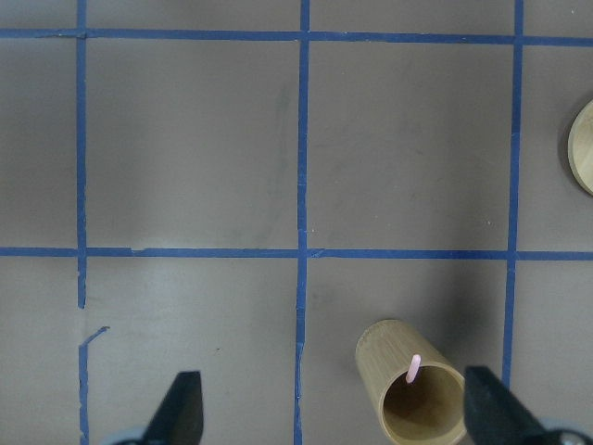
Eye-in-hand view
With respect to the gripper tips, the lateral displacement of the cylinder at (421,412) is 11 cm to the right.
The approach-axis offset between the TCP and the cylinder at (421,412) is 26 cm.
